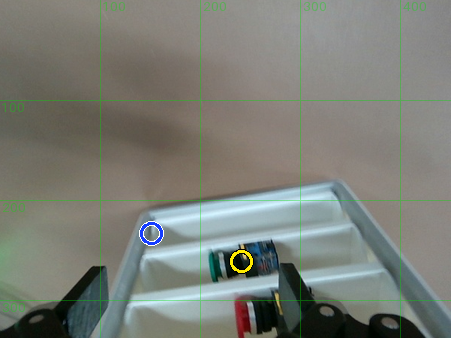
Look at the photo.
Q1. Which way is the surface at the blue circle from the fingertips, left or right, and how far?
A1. left 74 millimetres

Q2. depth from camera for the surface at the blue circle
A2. 398 millimetres

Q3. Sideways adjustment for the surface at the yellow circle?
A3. right 42 millimetres

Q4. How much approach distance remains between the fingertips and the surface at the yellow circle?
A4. 163 millimetres

